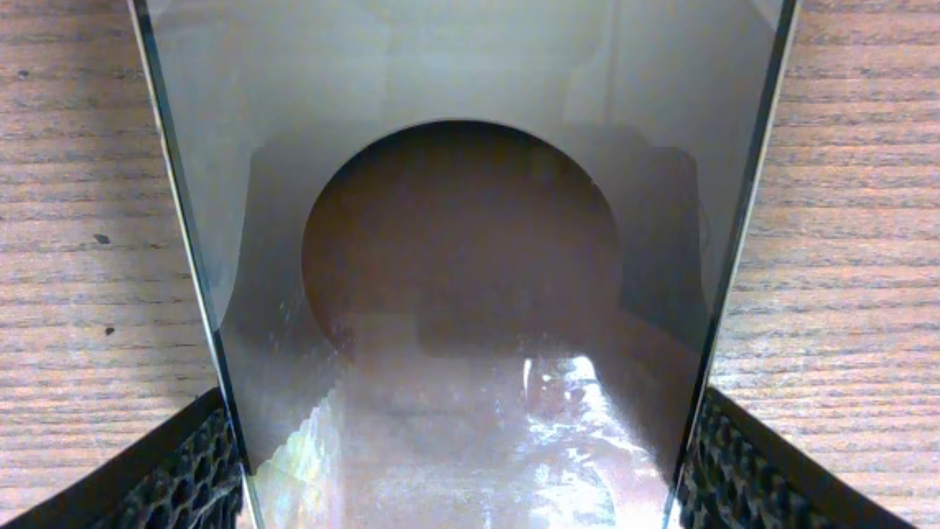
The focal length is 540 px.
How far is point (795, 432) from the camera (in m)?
0.10
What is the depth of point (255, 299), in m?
0.08
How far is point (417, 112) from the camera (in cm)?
7.0
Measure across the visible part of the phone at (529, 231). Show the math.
Actual size ≈ 8.4 cm
Opposite edges: (183, 231), (743, 231)
Size in the image = 743 − 183 = 560 px
